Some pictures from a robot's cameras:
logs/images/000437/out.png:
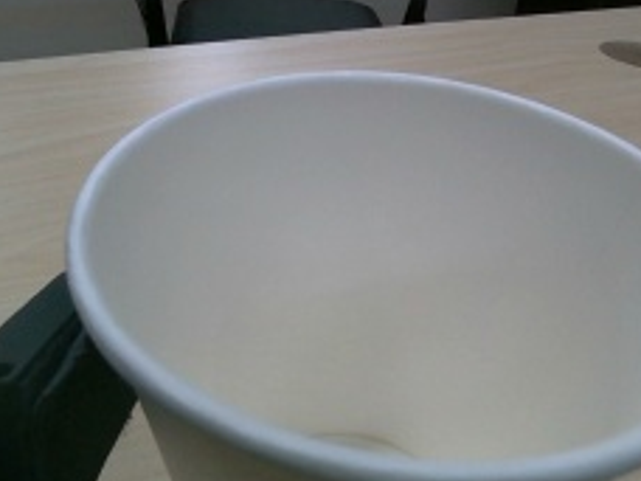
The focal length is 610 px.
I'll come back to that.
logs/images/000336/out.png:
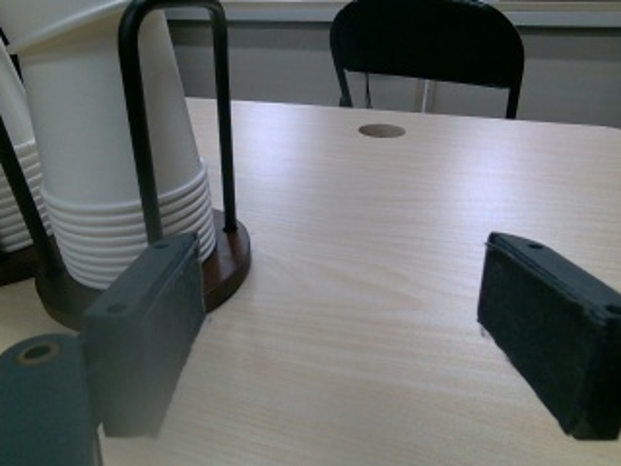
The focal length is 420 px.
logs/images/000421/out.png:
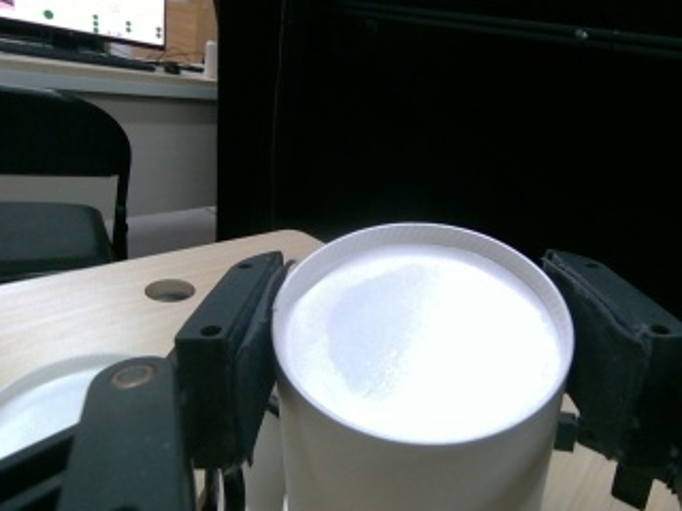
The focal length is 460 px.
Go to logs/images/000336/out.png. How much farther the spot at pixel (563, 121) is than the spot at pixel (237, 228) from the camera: one hundred fifteen centimetres.
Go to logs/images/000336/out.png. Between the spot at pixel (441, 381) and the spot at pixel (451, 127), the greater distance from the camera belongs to the spot at pixel (451, 127).
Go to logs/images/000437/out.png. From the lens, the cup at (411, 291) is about eleven centimetres away.
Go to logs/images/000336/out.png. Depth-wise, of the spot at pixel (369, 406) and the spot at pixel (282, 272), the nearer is the spot at pixel (369, 406).
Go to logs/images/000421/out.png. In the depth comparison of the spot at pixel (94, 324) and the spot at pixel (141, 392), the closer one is the spot at pixel (141, 392).
